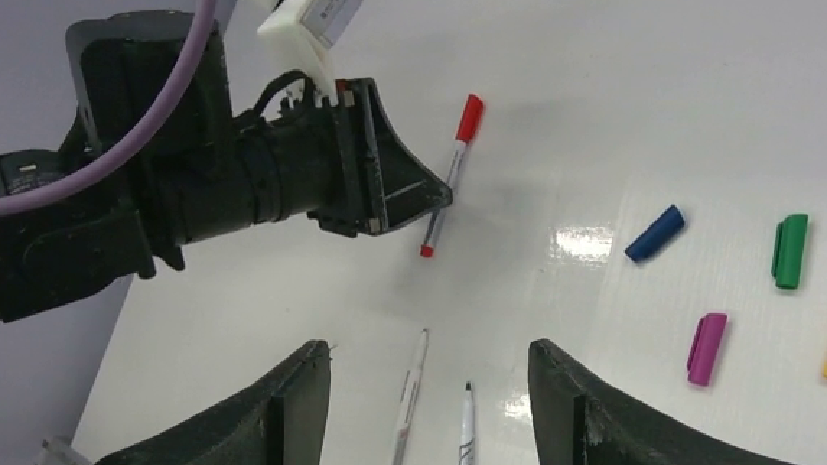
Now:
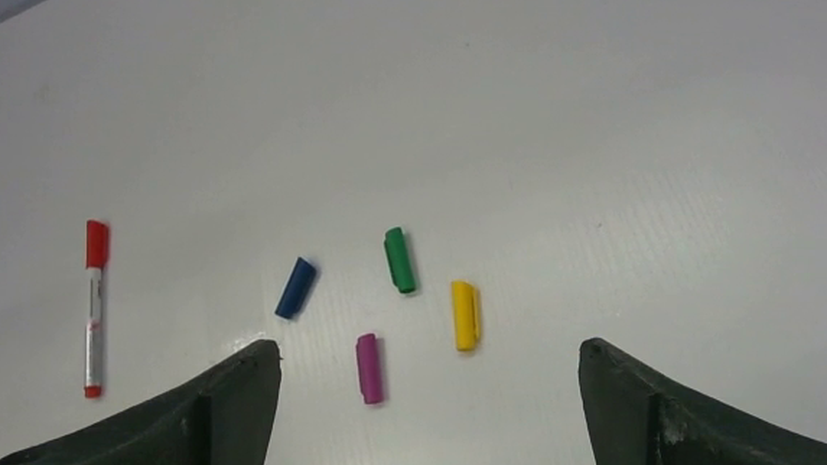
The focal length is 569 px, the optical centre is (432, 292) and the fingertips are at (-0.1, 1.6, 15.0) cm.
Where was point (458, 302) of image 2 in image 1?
out of view
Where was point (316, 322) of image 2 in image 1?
[665, 277]
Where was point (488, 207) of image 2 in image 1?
out of view
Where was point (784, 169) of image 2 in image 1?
out of view
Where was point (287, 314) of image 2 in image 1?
[636, 257]
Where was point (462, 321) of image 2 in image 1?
out of view
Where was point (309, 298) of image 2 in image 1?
[665, 249]
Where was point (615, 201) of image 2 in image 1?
out of view
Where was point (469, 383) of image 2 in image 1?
[820, 414]
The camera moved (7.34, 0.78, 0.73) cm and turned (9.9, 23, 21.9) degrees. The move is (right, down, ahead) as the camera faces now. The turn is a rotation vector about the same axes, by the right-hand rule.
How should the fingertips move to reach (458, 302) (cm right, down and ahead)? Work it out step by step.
Same point in image 1: out of view, so can't triangulate
Depth by eye ≈ 33.7 cm
Right of the camera = (x − centre x) × depth / focal length = (458 − 432) × 33.7 / 569 = 1.5 cm
Down from the camera = (y − centre y) × depth / focal length = (302 − 292) × 33.7 / 569 = 0.6 cm
Offset = (right, down, depth) − fingertips = (1.5, 0.6, 33.7) − (-0.1, 1.6, 15.0) = (1.6, -1.0, 18.7) cm
If I closed now, would that point be between the fingertips? no
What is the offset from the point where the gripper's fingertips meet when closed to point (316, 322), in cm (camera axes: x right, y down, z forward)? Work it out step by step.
Same point in image 1: (665, 277)
Lens distortion: small
Corrected for the turn = (665, 277) rotated by (-9.9, -23, -21.9) degrees = (427, 334)
Shift in x = 427 − 316 = 111 px
Pixels from centre = 427 − 432 = -5 px
Depth = (focal length × move right − pixels from centre × move ahead) / shift = (569 × 7.34 − (-5) × 0.73) / 111 = (4176.46 − (-3.65)) / 111 = 4180.11 / 111 = 37.7 cm
Right of the camera = (x − centre x) × depth / focal length = (316 − 432) × 37.7 / 569 = -7.7 cm
Down from the camera = (y − centre y) × depth / focal length = (322 − 292) × 37.7 / 569 = 2.0 cm
Offset = (right, down, depth) − fingertips = (-7.7, 2.0, 37.7) − (-0.1, 1.6, 15.0) = (-7.6, 0.4, 22.7) cm
If I closed now, would that point be between the fingertips? no
